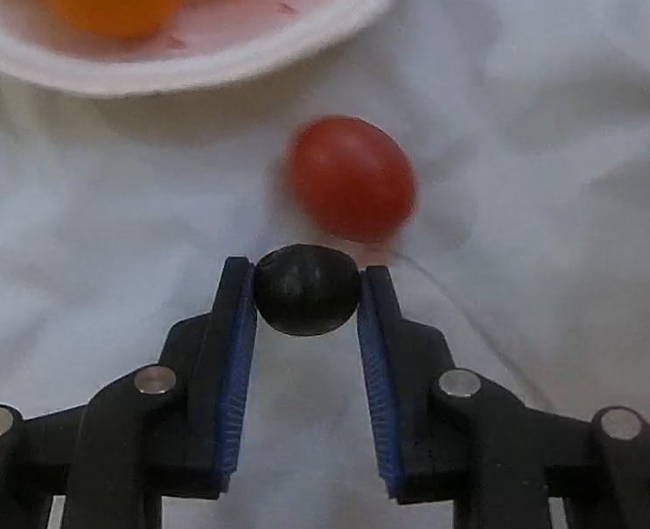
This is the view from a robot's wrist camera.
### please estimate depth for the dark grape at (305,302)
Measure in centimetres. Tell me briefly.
About 11.3 centimeters.

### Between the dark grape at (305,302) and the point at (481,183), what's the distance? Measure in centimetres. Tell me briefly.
roughly 8.4 centimeters

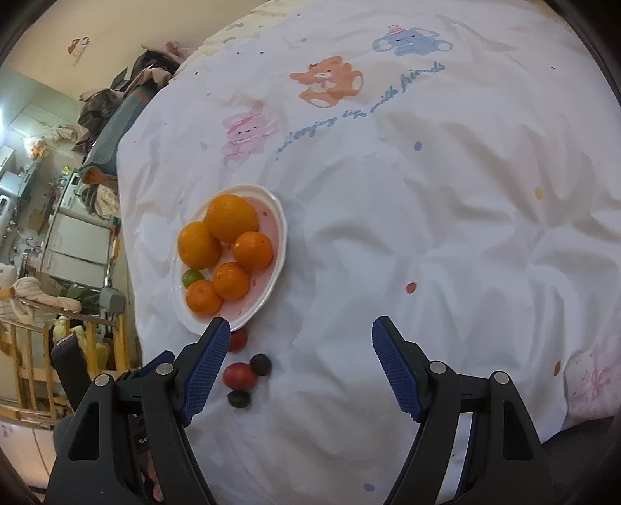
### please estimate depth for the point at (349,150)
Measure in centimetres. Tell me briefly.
About 23.4 centimeters.

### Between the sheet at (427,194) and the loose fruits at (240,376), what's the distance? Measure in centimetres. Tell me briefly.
roughly 25.3 centimeters

